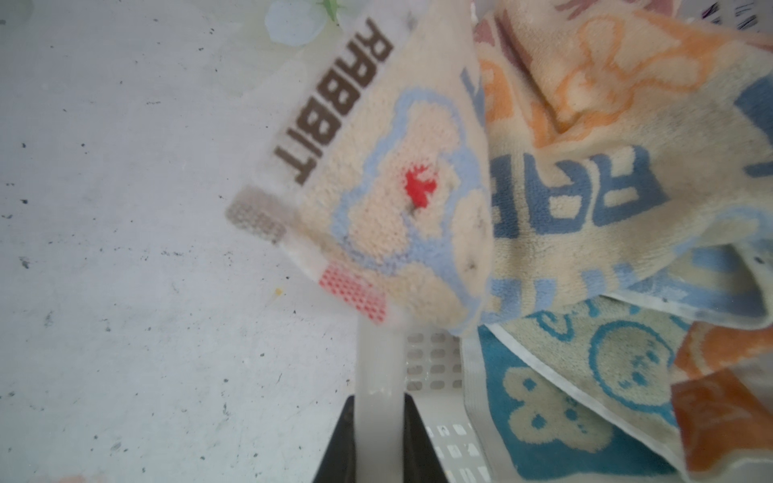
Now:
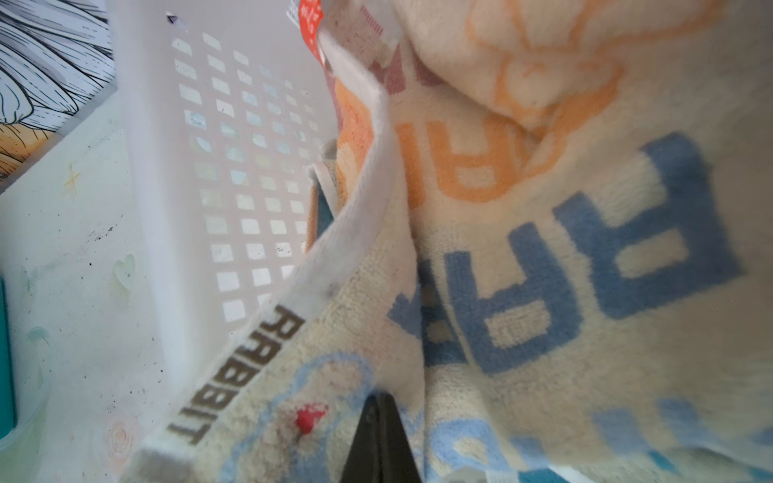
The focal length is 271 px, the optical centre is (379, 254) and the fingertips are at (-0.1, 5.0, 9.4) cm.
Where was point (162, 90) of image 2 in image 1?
out of view
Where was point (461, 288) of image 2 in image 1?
[532, 176]
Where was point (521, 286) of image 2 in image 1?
[570, 186]
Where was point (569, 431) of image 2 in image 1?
[569, 280]
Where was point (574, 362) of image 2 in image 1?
[576, 244]
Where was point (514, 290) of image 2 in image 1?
[566, 187]
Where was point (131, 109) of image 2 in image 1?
out of view
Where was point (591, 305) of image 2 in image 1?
[590, 214]
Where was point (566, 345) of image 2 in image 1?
[575, 233]
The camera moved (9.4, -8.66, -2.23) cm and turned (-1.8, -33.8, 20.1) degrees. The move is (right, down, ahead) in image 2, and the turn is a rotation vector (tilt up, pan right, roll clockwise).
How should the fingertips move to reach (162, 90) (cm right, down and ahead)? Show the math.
Match in image 1: out of view, so can't triangulate
Estimated depth ≈ 9.9 cm
Right of the camera ≈ -7.9 cm
Down from the camera ≈ -5.6 cm
Offset = (right, down, depth) - fingertips = (-7.9, -5.6, 9.9) - (-0.1, 5.0, 9.4) = (-7.8, -10.6, 0.5) cm
Would closing now pinch that exact spot? no
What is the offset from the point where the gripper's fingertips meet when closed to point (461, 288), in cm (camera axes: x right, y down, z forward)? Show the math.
Match in image 1: (532, 176)
Lens distortion: small
Without the rotation = (532, 176) rotated by (1.8, 33.8, -20.1) degrees = (819, -34)
Parallax in x = 819 - 461 = 358 px
Pixels from centre = 819 - 379 = 440 px
Depth = (focal length × move right - pixels from centre × move ahead) / parallax = (271 × 9.4 - 440 × (-2.23)) / 358 = (2547.4 - (-981.2)) / 358 = 3528.6 / 358 = 9.9 cm
Right of the camera = (x - centre x) × depth / focal length = (461 - 379) × 9.9 / 271 = 3.0 cm
Down from the camera = (y - centre y) × depth / focal length = (288 - 254) × 9.9 / 271 = 1.2 cm
Offset = (right, down, depth) - fingertips = (3.0, 1.2, 9.9) - (-0.1, 5.0, 9.4) = (3.1, -3.8, 0.5) cm
Would closing now pinch that exact spot? no
